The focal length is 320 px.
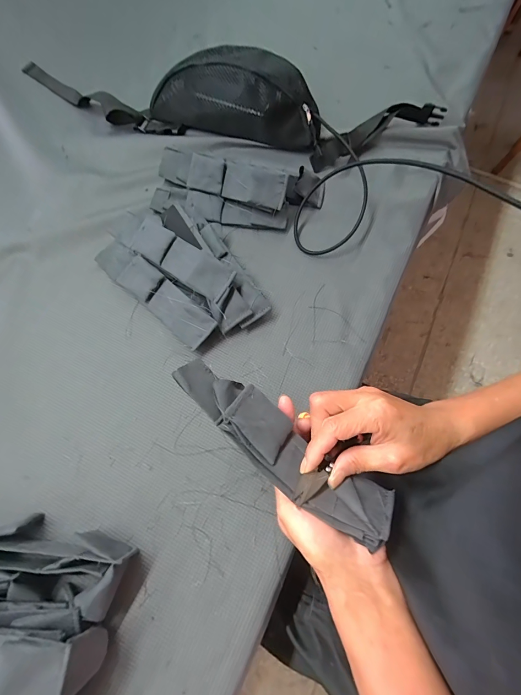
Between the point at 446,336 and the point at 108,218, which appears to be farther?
the point at 446,336

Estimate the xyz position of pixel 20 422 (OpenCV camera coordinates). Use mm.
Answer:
(-273, 85, 364)

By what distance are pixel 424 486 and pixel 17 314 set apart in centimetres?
50.1

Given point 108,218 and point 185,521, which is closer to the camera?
point 185,521

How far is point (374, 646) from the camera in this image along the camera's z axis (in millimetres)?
206

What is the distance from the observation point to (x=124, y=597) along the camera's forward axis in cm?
30.3

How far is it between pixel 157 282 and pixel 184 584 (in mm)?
333

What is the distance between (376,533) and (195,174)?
0.499 m

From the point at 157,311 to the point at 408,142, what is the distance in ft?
1.690

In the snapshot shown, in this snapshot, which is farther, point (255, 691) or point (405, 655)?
point (255, 691)

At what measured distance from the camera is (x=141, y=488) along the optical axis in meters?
0.340

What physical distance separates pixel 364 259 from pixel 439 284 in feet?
4.025

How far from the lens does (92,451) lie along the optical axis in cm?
35.1

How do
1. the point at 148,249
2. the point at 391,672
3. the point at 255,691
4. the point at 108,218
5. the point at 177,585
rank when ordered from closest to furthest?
the point at 391,672
the point at 177,585
the point at 148,249
the point at 108,218
the point at 255,691

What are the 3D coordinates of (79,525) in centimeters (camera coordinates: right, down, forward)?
(-18.3, 18.0, 32.4)

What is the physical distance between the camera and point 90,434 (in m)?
0.358

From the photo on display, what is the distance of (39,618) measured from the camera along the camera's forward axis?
260 mm

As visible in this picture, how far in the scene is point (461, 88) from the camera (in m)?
0.647

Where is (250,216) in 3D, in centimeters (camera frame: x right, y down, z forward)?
(-1.5, -19.4, 47.2)

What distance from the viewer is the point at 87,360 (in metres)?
0.393

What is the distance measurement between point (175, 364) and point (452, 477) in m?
0.302

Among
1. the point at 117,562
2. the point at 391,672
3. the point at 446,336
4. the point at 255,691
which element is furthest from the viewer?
the point at 446,336

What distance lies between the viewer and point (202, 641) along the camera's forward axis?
29.4 centimetres
